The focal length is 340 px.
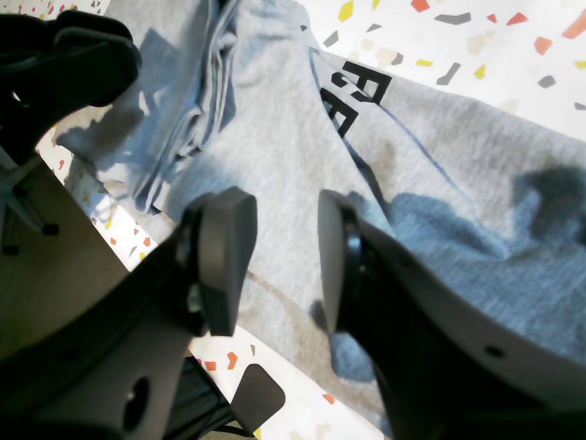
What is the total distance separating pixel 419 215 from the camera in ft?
0.640

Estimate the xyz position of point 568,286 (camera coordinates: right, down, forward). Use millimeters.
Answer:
(131, 32, 164)

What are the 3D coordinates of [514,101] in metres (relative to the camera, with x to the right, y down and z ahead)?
(0.118, -0.064, 0.185)

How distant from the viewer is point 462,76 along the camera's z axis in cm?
19.7

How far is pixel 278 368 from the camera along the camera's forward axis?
0.216 meters

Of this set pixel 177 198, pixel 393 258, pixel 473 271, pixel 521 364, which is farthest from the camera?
pixel 177 198

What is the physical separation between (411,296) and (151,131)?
28.6 centimetres

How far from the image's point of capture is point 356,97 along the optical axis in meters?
0.222

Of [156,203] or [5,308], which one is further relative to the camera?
[5,308]

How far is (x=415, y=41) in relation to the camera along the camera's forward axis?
0.695 ft

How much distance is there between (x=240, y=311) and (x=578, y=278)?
0.612 ft

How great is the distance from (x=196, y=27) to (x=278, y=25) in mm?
77

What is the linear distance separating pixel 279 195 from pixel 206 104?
0.345 ft

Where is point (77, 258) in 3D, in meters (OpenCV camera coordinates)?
(-0.931, 0.167, 1.391)

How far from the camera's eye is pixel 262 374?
221 mm

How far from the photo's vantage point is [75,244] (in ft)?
4.613

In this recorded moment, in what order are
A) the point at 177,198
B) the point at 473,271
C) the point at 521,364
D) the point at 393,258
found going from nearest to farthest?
the point at 521,364 → the point at 393,258 → the point at 473,271 → the point at 177,198

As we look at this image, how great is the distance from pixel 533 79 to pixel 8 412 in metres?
0.239

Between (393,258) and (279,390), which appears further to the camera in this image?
(279,390)

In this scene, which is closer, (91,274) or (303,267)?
(303,267)

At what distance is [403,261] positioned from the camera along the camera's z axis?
0.254ft

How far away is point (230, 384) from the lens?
23.1 centimetres

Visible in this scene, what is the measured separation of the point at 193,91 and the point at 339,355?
228 mm
